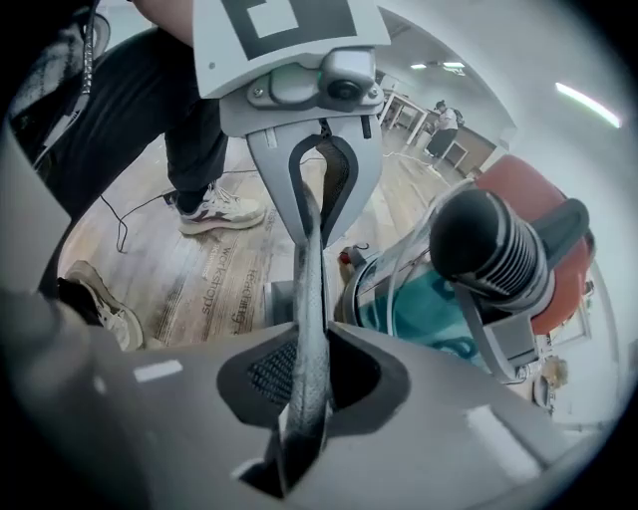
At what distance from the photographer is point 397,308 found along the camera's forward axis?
208 mm

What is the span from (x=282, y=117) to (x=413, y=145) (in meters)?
3.906

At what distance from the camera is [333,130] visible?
87 millimetres

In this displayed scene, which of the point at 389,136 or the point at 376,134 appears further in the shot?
the point at 389,136

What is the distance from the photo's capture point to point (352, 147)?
3.73 inches

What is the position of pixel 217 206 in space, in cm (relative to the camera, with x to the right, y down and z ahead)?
(-28.1, -11.6, 36.2)

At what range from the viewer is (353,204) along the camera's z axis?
12.0 cm

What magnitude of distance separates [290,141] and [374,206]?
0.718 m

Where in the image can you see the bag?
(311, 289)

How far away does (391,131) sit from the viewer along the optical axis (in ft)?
9.030

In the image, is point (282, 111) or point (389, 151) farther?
point (389, 151)

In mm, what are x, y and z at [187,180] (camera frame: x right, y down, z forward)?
(-280, -145, 244)

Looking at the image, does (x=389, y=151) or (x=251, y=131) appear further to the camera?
(x=389, y=151)

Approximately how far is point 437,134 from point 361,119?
4706 mm

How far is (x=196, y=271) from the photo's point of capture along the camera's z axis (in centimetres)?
35.0

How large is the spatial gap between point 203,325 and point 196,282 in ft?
0.383

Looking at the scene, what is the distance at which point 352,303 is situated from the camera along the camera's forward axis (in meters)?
0.325

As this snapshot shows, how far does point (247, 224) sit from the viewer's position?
45.3 centimetres
